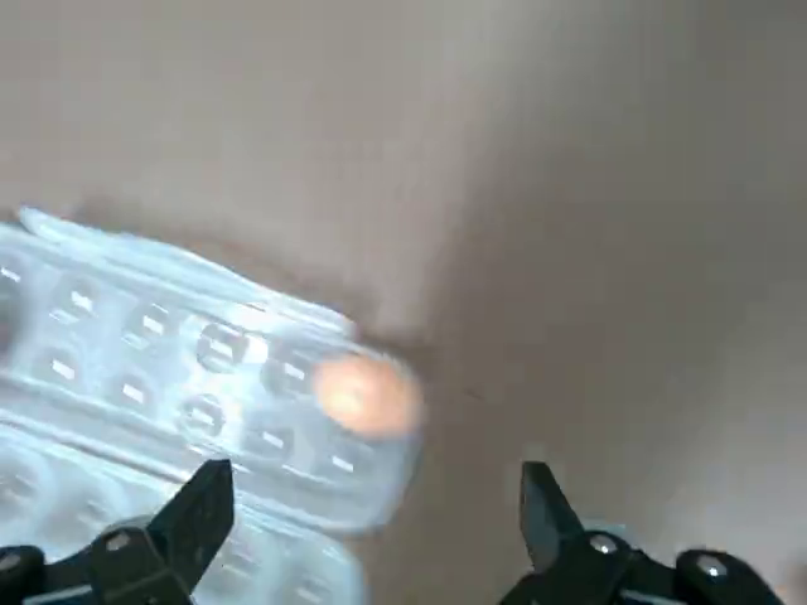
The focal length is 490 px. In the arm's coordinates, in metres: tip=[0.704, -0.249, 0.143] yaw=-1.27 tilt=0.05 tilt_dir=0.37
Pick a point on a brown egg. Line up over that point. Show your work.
Brown egg: at (362, 391)
Going straight down, the gripper lands at: (393, 392)
Gap right in the picture ≈ -0.016 m
Gap up in the picture ≈ 0.000 m
Picture right, in the arm's axes = (cos(yaw), sin(yaw)) = (cos(-1.27), sin(-1.27)) = (0.296, -0.955)
Picture up, in the arm's axes = (-sin(yaw), cos(yaw)) = (0.955, 0.296)
Move = gap right × picture right + gap up × picture up = -0.016 × (0.296, -0.955) + 0.000 × (0.955, 0.296) = (-0.005, 0.015) m
Target = tip + move = (0.704, -0.249) + (-0.005, 0.015) = (0.699, -0.234) m
Distance to move = √((-0.005)² + 0.015²) = 0.016 m
Lined up to begin with (within 0.02 m)? 0.016 < 0.02, so yes
